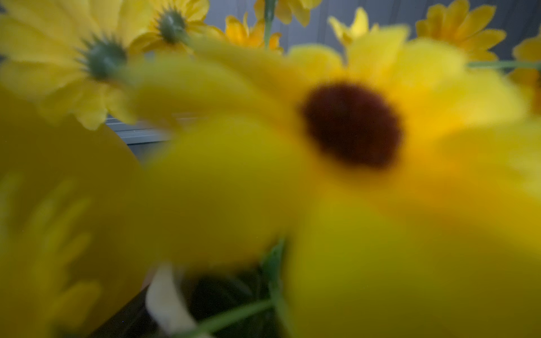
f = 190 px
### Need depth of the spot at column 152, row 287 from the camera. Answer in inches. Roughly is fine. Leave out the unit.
3

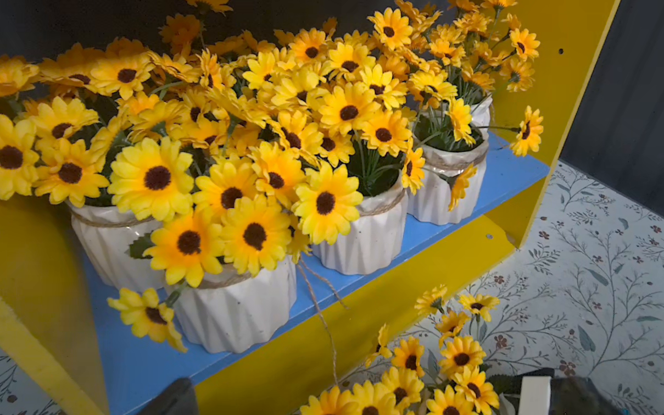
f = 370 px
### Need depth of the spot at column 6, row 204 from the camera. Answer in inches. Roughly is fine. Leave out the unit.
9

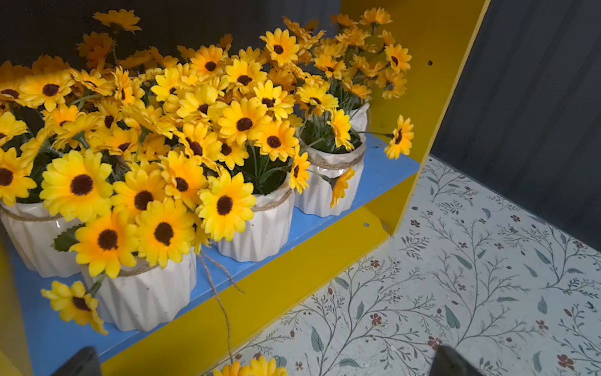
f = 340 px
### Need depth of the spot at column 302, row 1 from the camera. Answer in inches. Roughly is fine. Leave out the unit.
26

